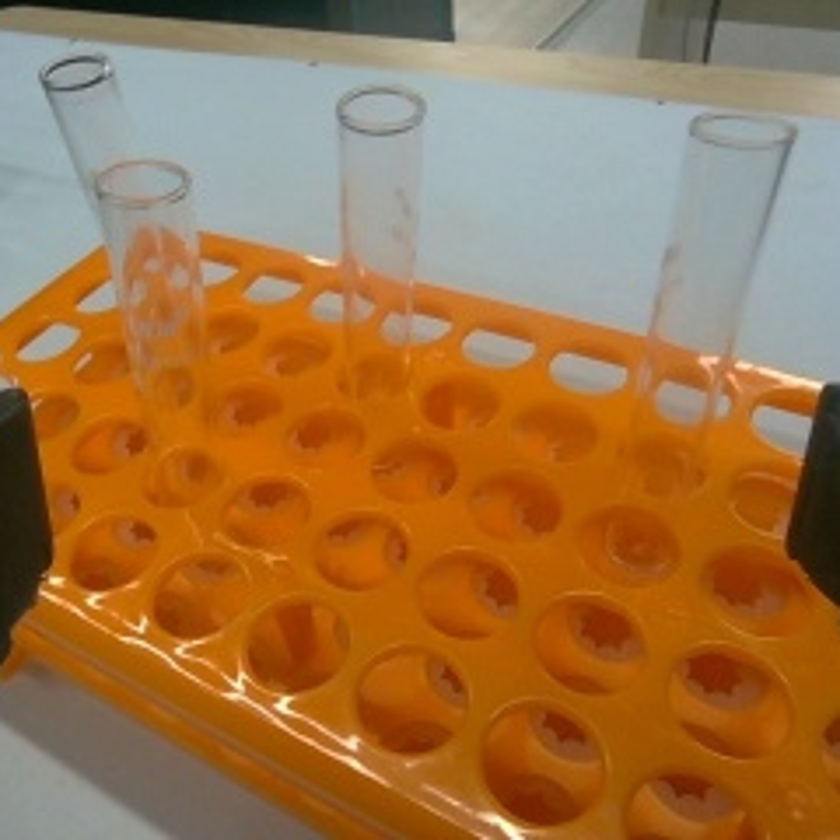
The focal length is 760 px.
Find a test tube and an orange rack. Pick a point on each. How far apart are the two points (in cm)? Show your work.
Test tube: pixel (736, 148), depth ≈ 11.5 cm
Orange rack: pixel (474, 645), depth ≈ 12.8 cm
Difference across the image ≈ 8.8 cm
Depth difference = 12.8 - 11.5 = 1.3 cm
Total distance = √(difference across the image² + depth difference²) = √(8.8² + 1.3²) = 8.9 cm
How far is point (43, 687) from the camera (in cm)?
18.7
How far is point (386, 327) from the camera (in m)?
0.166
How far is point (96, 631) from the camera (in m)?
0.140
